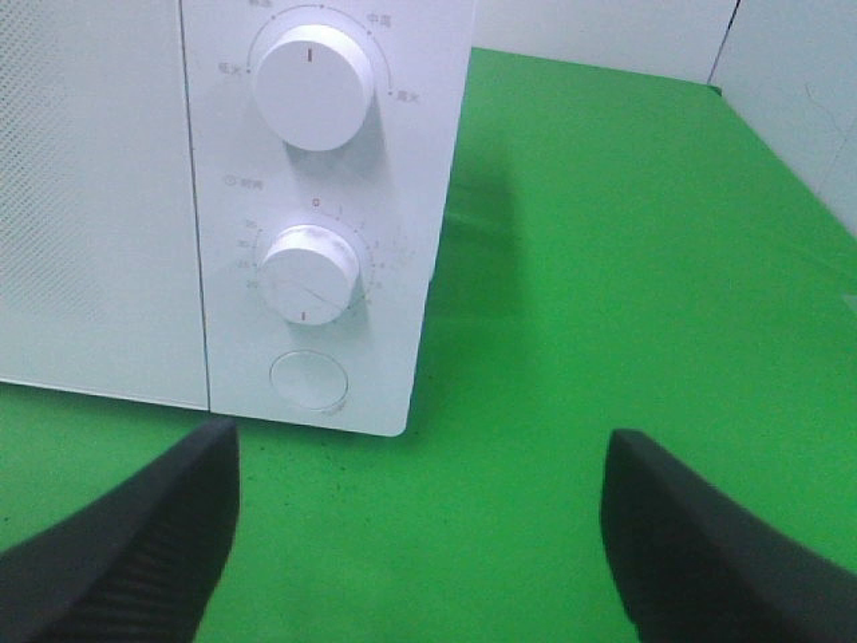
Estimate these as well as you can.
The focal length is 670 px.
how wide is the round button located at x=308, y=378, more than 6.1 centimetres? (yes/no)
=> No.
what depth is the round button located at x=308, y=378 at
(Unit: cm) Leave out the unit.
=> 30.1
